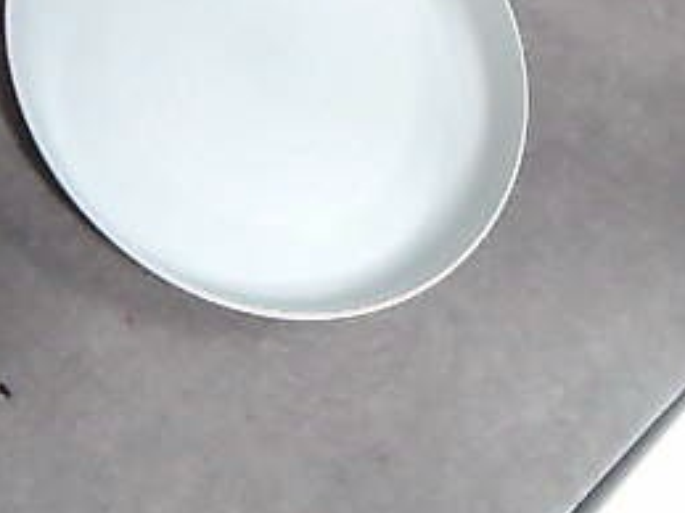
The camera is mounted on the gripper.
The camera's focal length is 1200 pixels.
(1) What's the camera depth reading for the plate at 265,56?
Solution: 420 mm
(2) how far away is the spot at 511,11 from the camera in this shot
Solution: 450 mm
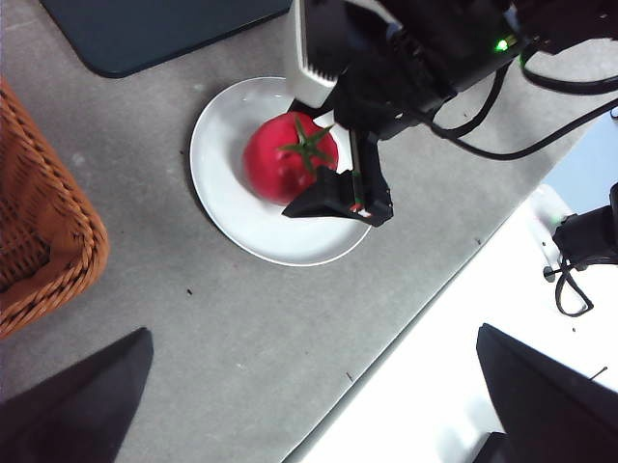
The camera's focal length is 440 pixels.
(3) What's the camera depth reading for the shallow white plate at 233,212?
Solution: 388 mm
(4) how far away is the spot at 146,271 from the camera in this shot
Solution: 350 mm
